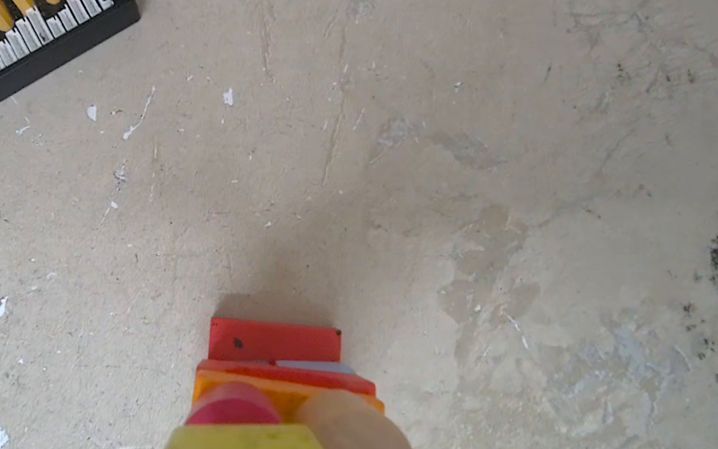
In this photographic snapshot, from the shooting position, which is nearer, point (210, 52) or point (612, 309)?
point (210, 52)

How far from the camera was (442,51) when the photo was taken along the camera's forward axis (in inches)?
11.12

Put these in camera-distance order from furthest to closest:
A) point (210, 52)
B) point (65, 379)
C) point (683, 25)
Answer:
point (683, 25), point (210, 52), point (65, 379)

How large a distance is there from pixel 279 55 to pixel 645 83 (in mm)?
192

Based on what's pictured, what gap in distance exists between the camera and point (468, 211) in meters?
0.271

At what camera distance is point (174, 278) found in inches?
9.12

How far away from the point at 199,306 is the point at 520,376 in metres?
0.156

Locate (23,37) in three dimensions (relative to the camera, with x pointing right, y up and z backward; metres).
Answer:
(-0.166, 0.088, -0.214)

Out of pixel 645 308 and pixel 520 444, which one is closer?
pixel 520 444

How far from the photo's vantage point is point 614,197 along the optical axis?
0.290m

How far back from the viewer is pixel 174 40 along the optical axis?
25.0 centimetres

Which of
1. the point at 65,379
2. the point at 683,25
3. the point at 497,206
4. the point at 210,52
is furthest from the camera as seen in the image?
the point at 683,25

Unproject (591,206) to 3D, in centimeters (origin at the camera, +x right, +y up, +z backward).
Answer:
(11.0, 0.9, -28.6)

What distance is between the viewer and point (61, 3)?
22.5 cm

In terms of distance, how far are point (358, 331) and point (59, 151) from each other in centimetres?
17.2

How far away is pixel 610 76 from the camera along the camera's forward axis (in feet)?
0.987

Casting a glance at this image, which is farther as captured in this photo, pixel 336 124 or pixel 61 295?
pixel 336 124

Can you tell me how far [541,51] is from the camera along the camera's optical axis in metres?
0.295

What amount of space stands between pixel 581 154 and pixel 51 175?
271 millimetres

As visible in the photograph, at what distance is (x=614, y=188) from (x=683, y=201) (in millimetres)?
34

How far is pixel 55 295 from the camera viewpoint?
0.216m

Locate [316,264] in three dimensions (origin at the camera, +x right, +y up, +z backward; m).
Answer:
(-0.023, -0.018, -0.249)
